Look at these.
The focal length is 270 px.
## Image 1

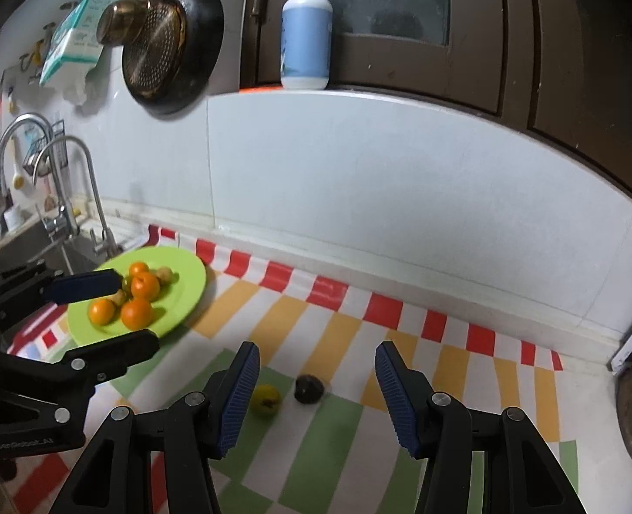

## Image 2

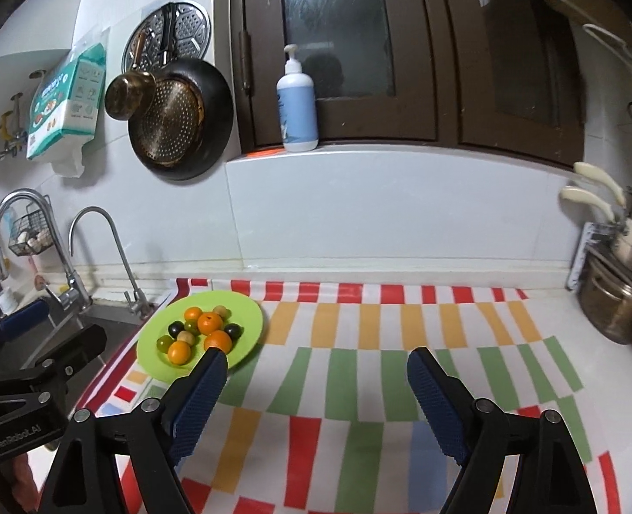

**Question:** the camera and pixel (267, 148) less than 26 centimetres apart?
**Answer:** No.

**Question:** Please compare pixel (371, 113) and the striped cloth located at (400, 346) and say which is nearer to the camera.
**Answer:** The striped cloth located at (400, 346).

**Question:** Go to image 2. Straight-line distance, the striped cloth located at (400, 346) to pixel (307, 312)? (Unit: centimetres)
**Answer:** 16.2 centimetres.

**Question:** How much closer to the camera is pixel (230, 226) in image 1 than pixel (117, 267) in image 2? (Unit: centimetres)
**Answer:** 16.5 centimetres.

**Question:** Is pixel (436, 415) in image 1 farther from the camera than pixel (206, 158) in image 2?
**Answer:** No.

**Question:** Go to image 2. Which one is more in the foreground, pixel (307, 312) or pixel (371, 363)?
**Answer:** Pixel (371, 363).

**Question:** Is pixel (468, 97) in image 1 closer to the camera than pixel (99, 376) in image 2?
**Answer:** Yes.

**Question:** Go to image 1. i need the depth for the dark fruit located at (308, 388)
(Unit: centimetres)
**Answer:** 20.5 centimetres.

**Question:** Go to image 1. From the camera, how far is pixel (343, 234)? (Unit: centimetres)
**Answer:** 32.4 centimetres.

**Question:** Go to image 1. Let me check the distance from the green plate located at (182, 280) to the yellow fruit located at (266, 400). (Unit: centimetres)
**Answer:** 21.7 centimetres.

